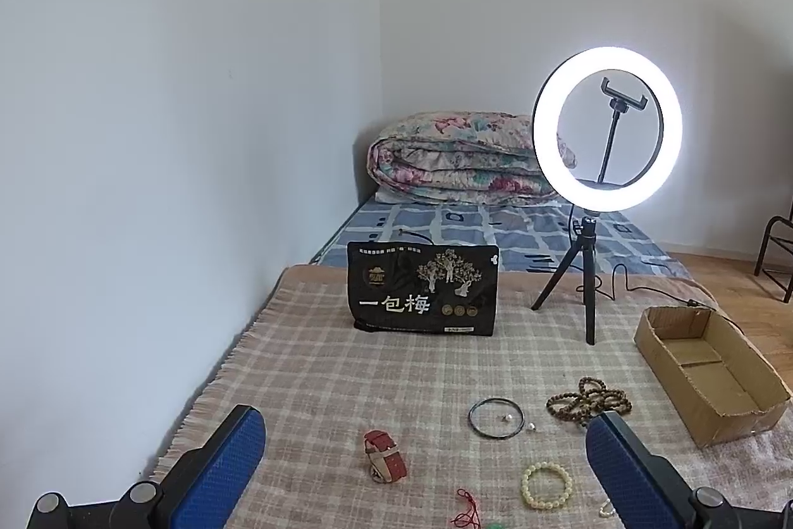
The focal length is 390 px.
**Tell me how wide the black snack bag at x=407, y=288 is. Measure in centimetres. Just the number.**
14.5

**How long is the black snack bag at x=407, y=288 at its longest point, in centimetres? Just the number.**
23.7

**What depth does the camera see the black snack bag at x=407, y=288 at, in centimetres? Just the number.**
62.1

